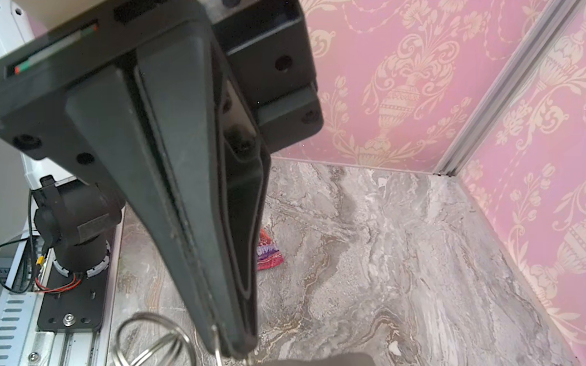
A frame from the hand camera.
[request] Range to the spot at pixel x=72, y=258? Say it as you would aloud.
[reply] Four hundred twenty-nine millimetres.
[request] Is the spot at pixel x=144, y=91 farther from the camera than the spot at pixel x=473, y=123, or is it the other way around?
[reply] The spot at pixel x=473, y=123.
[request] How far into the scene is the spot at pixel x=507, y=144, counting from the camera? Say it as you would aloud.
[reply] Eight hundred thirty-seven millimetres.
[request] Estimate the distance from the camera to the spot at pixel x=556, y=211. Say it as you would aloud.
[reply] Seven hundred seventeen millimetres.
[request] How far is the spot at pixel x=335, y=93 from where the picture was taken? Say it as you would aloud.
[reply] Seven hundred eighty-two millimetres.
